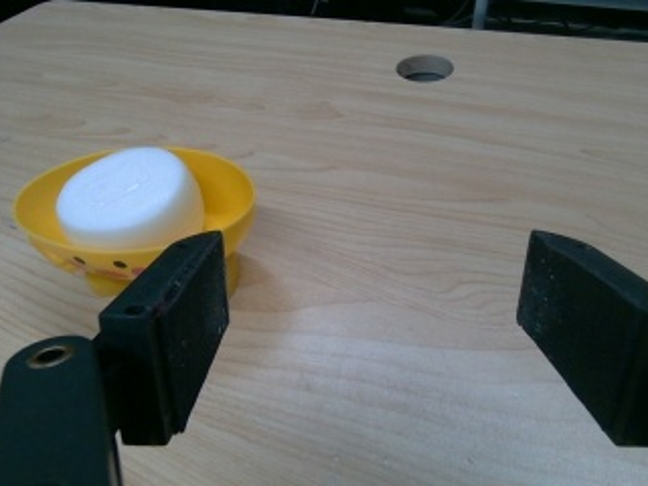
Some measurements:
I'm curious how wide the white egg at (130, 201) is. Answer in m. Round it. 0.06
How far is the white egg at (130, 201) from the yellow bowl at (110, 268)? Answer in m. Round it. 0.03
